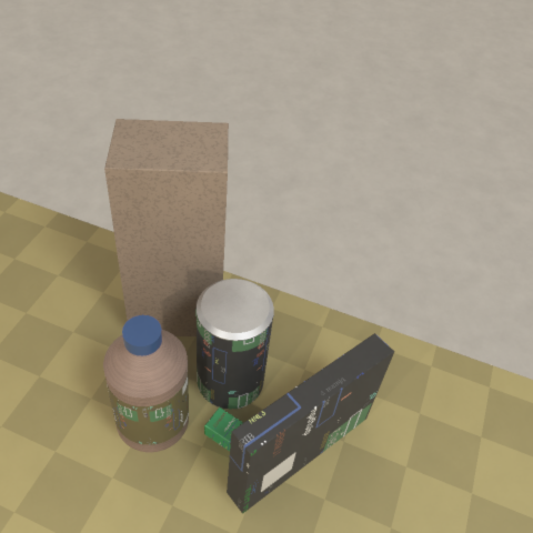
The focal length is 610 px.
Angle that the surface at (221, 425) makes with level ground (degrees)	0
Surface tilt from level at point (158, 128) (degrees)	0
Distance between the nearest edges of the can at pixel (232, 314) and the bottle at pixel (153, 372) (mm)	17
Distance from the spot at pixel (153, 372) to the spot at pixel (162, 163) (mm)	164
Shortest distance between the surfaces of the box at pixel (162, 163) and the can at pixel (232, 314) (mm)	21
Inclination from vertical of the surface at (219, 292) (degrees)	90
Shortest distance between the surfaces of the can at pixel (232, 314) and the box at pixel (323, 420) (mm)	54
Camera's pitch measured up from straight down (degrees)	42
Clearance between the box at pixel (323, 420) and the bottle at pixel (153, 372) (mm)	65
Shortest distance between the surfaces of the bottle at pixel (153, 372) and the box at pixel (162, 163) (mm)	60
